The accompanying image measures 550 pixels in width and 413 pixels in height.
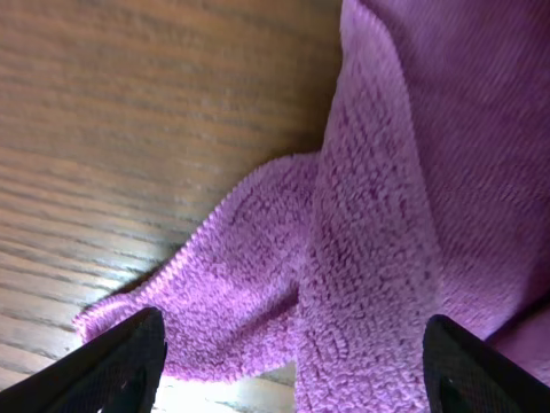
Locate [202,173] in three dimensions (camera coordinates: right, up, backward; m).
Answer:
(-0.028, 0.013, -0.147)

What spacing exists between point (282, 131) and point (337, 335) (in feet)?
0.252

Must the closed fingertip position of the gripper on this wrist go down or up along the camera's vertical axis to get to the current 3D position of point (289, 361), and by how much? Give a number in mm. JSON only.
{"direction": "down", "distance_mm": 31}

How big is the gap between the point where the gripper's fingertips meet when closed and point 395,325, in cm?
4.3

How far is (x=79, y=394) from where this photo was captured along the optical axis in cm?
6.1

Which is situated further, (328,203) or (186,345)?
(186,345)

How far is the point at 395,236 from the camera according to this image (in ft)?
0.385

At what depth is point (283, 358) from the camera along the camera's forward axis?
14.2 centimetres

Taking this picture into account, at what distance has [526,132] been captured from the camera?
0.135m

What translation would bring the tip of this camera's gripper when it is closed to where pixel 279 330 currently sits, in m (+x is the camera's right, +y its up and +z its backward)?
(-0.003, -0.012, -0.044)

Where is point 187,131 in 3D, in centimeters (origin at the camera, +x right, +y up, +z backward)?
(-3.4, 2.9, -14.5)

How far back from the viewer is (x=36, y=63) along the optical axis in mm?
144

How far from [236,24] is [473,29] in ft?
0.292

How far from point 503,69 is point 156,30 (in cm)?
13.1

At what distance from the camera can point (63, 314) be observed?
15.7cm

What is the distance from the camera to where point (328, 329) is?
120 mm

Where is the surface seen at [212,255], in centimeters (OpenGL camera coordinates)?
(-2.2, -1.8, -13.6)

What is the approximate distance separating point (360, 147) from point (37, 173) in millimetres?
125

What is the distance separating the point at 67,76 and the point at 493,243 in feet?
0.570

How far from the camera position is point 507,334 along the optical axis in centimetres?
13.9

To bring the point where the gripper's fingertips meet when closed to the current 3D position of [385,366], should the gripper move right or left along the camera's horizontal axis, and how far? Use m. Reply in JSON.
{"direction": "right", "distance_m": 0.032}

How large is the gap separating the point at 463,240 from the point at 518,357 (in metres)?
0.046

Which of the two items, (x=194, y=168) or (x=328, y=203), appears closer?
(x=328, y=203)

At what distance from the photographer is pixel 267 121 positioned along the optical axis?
0.144m

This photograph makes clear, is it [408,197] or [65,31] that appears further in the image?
[65,31]
